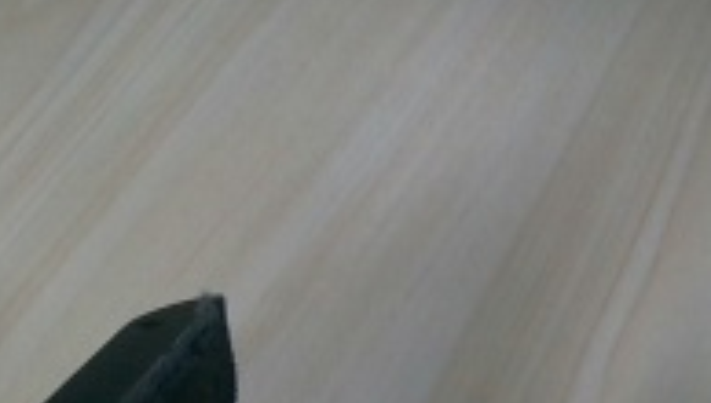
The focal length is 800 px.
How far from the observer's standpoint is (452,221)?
0.164 meters

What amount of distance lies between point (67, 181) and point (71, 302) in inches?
1.24

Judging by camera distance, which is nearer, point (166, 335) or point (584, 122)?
point (166, 335)

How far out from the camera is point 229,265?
0.548 ft

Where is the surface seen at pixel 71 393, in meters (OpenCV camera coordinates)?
(-0.026, 0.018, 0.075)

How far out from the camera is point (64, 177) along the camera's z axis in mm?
188

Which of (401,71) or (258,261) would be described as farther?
(401,71)

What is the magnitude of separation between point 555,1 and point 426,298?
8.4 cm

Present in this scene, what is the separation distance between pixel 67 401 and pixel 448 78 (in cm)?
13.0

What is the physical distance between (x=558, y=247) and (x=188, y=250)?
76 mm

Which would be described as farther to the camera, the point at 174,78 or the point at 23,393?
the point at 174,78

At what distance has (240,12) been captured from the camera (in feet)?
0.685

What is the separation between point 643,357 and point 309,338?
63 mm

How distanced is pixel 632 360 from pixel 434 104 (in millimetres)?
74

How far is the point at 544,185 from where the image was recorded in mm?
165

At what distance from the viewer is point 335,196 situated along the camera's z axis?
0.172 meters

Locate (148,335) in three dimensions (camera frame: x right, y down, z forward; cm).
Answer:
(-2.2, 1.5, 8.7)

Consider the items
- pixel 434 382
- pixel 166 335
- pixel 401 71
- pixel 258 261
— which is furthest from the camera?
pixel 401 71

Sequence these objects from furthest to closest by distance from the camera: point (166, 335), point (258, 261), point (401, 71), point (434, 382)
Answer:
point (401, 71)
point (258, 261)
point (434, 382)
point (166, 335)

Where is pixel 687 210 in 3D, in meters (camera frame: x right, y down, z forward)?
(0.067, 0.002, 0.155)

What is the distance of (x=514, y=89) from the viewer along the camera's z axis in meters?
0.180

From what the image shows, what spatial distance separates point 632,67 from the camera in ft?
0.584

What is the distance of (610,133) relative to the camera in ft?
0.554
